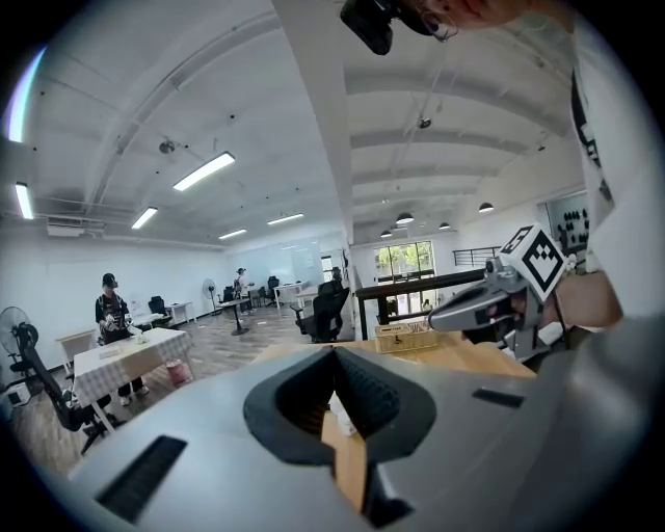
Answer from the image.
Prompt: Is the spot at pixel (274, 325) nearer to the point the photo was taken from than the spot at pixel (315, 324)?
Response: No.

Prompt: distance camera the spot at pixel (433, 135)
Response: 2.68 m.

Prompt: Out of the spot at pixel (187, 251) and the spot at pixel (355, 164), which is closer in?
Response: The spot at pixel (355, 164).

